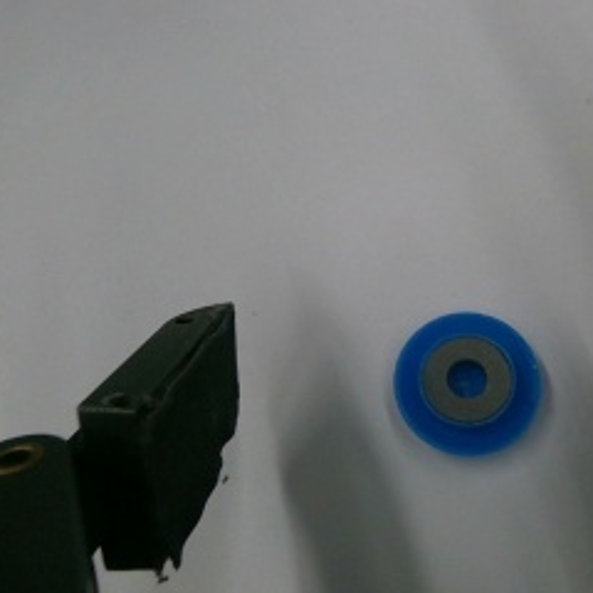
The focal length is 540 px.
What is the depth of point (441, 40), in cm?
15.2
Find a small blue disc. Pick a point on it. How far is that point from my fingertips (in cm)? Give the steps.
Where the fingertips would meet: at (412, 327), depth ≈ 11.2 cm
Small blue disc: at (468, 381), depth ≈ 11.2 cm
Forward = object depth - fingertip depth = 11.2 - 11.2 = 0.0 cm
Right of the fingertips ≈ 1.2 cm
Down from the fingertips ≈ 1.1 cm
Total distance = √(forward² + right² + down²) = √(0.0² + 1.2² + 1.1²) = 1.6 cm
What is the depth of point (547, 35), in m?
0.147
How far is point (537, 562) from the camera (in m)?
0.100
